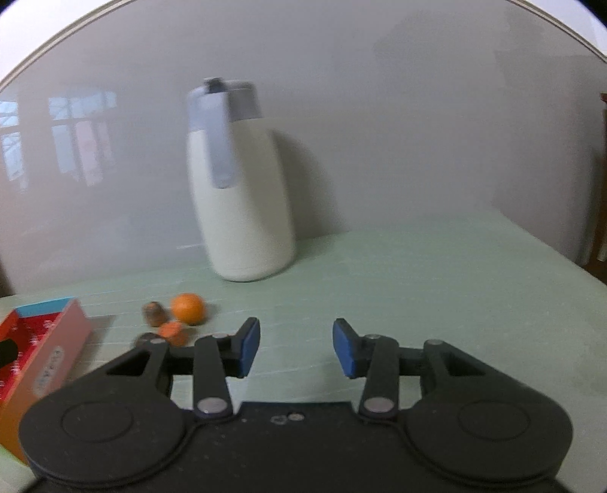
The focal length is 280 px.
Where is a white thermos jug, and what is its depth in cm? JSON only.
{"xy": [241, 199], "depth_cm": 33.5}
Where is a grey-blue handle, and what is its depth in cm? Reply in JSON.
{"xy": [213, 103], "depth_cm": 26.2}
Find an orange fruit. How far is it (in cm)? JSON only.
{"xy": [188, 310], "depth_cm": 30.1}
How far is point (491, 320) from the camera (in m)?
0.239
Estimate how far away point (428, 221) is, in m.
0.487
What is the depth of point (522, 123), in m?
0.427
